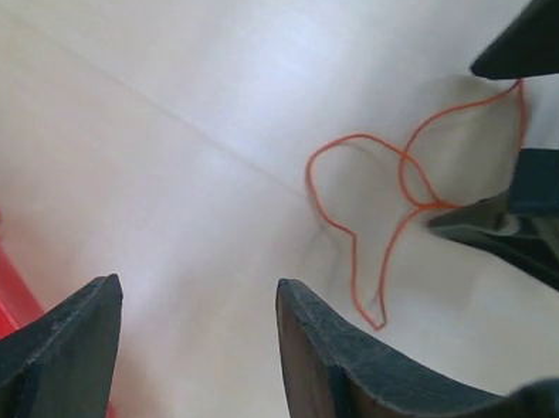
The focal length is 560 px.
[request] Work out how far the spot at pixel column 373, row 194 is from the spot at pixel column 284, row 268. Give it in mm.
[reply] 61 mm
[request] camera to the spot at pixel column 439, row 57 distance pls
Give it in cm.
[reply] 31.5 cm
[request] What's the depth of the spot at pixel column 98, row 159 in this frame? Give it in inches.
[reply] 11.1 in
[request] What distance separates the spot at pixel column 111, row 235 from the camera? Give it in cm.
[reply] 27.9 cm
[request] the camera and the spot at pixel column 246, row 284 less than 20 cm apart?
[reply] No
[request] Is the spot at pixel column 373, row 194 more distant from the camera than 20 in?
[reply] No
